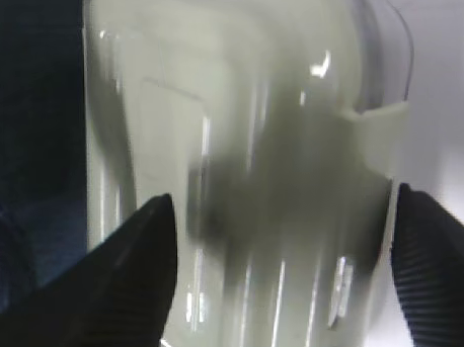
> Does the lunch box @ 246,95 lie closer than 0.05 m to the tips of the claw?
yes
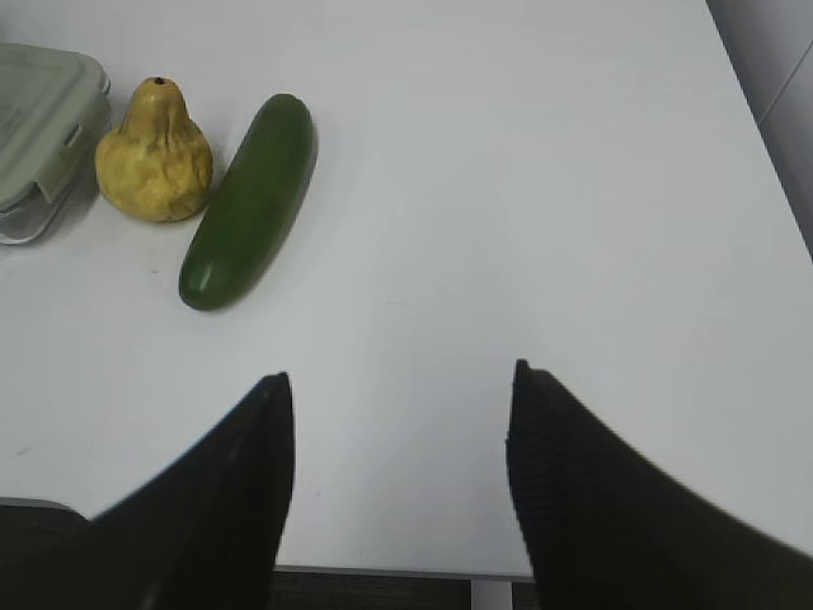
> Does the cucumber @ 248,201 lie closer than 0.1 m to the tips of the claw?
no
